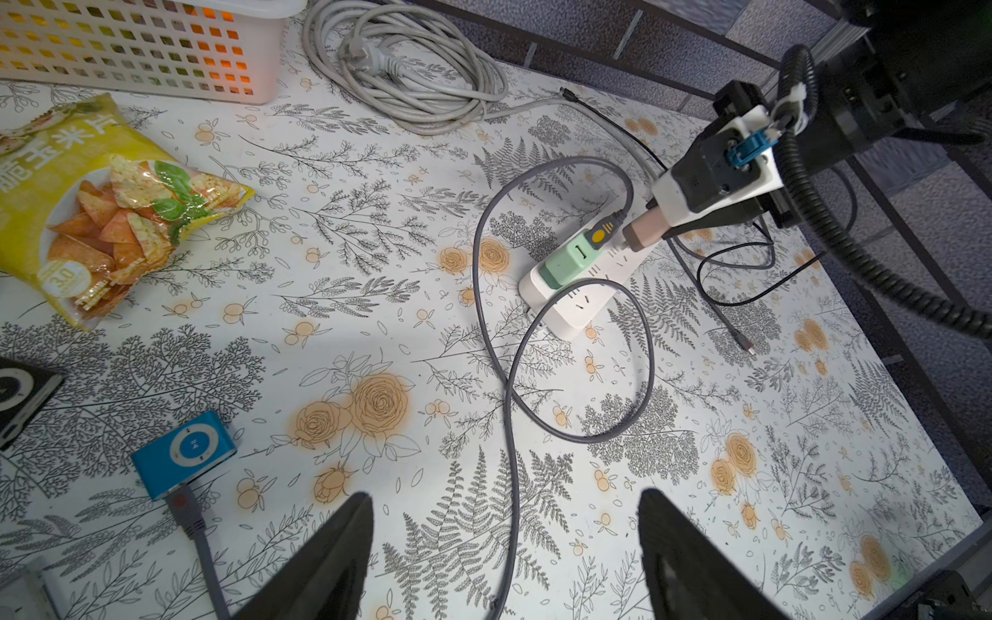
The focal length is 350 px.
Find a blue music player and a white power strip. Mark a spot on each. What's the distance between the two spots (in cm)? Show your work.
Blue music player: at (184, 453), depth ≈ 20.0 cm
White power strip: at (573, 313), depth ≈ 32.7 cm
Gap across the image ≈ 26.1 cm
Depth gap = 32.7 - 20.0 = 12.7 cm
Straight-line distance = sqrt(gap across the image^2 + depth gap^2) = sqrt(26.1^2 + 12.7^2) = 29.0 cm
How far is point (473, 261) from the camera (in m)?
0.316
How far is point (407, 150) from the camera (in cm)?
37.7
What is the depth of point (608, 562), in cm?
27.0
